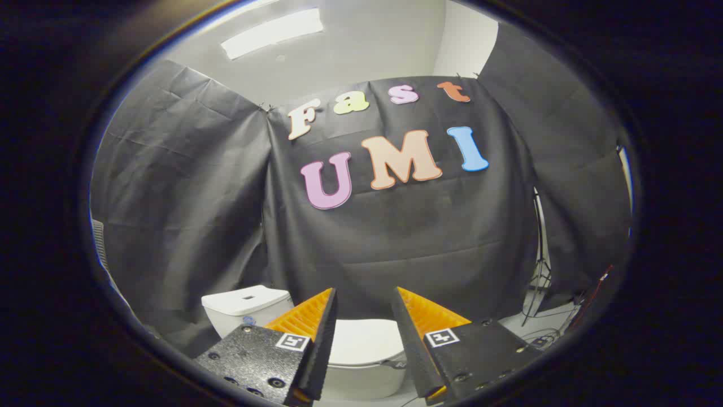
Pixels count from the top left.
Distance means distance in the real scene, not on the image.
**Report the point-to-point distance between point x=436, y=275 and point x=277, y=261.**
0.764 m.

**Point x=265, y=282 to point x=297, y=113, how far?**
1.291 m.

**Which is at less depth: point x=265, y=282 or point x=297, y=113?**
Point x=265, y=282.

**i need the depth for point x=507, y=212**
0.697 m.

